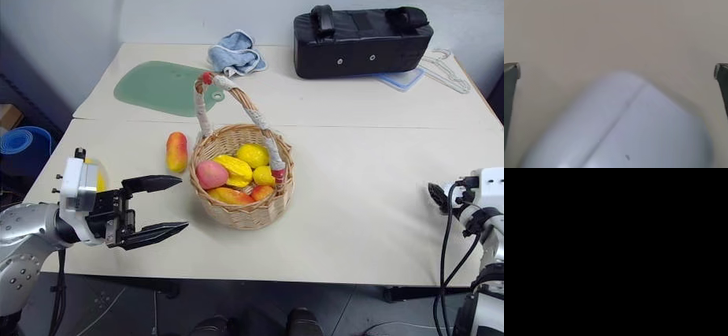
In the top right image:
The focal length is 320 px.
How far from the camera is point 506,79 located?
8.1cm

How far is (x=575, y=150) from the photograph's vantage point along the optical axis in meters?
0.083

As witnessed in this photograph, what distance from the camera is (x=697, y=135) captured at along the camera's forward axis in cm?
9.4

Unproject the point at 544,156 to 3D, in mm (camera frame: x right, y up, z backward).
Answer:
(-18, -18, -81)

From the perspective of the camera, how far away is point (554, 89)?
0.105 metres

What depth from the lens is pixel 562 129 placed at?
8.6cm

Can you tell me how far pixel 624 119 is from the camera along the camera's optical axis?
0.089 meters

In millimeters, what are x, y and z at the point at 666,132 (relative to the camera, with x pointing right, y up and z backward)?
(14, -13, -90)

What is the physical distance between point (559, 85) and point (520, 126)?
0.018m

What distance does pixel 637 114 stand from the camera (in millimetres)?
91

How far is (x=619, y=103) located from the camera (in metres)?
0.092

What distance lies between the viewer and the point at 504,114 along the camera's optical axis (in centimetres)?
8.0

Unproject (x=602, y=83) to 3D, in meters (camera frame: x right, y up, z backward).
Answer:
(-0.004, 0.000, -0.097)
